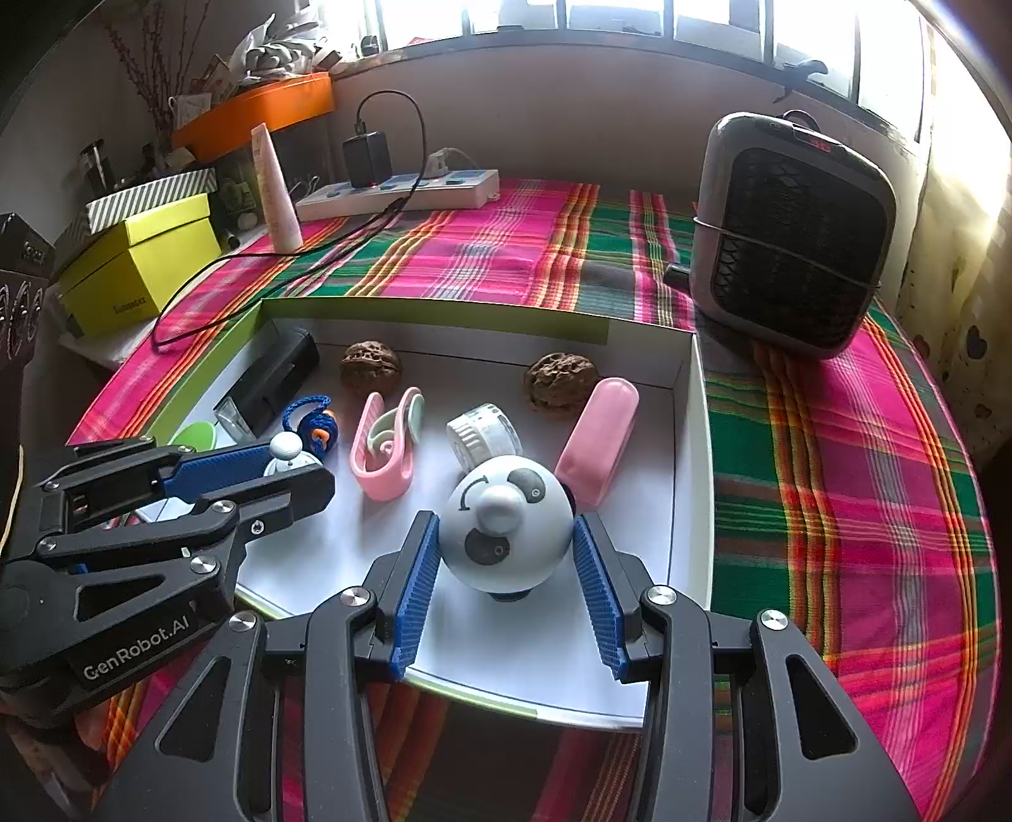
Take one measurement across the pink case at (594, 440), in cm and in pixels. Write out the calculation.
Actual size ~ 1.9 cm
Edges: (572, 432), (623, 452)
Size in pixels = sqrt((623 - 572)**2 + (452 - 432)**2) = 55 px
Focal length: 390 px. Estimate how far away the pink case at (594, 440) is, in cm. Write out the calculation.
Distance = focal length * actual size / size in pixels = 390 * 1.9 / 55 = 13.5 cm
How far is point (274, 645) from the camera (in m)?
0.06
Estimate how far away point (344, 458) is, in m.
0.16
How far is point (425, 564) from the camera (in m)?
0.10
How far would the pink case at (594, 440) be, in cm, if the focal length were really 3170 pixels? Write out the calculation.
Distance = focal length * actual size / size in pixels = 3170 * 1.9 / 55 = 109.5 cm
